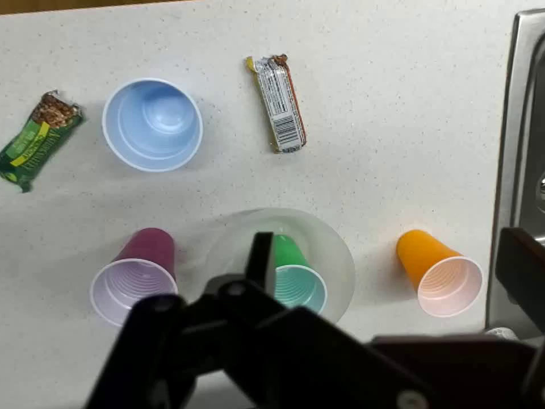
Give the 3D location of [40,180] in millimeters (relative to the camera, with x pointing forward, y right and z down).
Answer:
(540, -284, -29)

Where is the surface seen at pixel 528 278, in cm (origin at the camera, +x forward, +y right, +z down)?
(13.3, 8.6, 2.5)

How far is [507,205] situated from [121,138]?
1.810 ft

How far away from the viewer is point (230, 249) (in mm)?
597

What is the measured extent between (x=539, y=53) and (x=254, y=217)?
45.3 cm

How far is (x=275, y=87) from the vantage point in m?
0.50

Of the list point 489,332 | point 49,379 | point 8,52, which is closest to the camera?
point 8,52

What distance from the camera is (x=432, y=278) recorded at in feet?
1.88

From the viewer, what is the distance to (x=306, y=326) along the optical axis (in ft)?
0.31

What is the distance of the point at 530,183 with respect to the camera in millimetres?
690

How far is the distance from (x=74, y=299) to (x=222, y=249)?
0.711 feet

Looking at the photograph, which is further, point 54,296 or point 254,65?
point 54,296

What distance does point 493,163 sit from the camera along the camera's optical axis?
0.59 metres

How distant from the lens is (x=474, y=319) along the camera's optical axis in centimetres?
70.2

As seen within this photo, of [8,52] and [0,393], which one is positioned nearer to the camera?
[8,52]

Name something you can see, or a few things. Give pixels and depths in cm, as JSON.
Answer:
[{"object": "green granola bar", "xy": [32, 146], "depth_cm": 50.9}]

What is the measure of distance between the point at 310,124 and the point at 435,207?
0.23 metres

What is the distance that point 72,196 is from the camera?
1.808 ft
